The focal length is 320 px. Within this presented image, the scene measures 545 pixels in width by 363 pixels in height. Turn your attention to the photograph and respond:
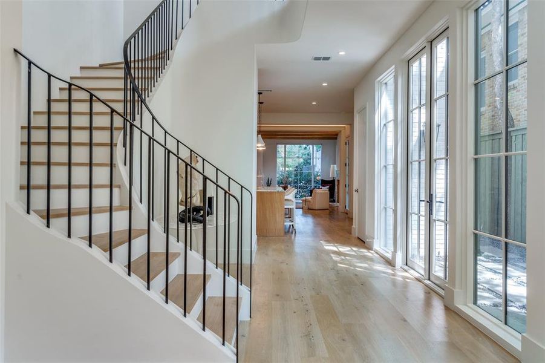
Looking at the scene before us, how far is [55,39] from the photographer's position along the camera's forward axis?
3.55m

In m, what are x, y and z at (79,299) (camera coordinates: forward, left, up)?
(1.78, 1.08, -0.66)

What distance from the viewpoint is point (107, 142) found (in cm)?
292

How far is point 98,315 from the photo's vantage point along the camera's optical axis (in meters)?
1.79

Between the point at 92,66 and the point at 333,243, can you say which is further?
the point at 333,243

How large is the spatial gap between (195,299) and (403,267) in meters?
2.83

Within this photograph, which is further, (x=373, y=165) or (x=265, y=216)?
(x=265, y=216)

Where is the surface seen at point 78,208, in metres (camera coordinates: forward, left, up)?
(2.38, 1.45, -0.20)

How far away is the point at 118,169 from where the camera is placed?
8.82 ft

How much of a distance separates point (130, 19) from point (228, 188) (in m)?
3.51

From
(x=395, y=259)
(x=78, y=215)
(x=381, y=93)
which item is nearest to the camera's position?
(x=78, y=215)

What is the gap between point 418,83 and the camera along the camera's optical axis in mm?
3680

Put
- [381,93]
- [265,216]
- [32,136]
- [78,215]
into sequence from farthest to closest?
[265,216] > [381,93] > [32,136] > [78,215]

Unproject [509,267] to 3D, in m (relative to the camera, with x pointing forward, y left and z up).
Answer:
(2.24, -1.66, -0.61)

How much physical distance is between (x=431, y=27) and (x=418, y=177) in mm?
1566

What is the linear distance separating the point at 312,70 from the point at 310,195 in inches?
386

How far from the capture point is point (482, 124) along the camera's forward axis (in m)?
2.53

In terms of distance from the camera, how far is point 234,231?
4.29 metres

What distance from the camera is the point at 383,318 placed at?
2.58m

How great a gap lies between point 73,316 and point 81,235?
590 millimetres

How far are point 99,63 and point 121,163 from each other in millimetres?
2535

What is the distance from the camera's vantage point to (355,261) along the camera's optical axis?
170 inches

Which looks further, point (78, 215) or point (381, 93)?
point (381, 93)
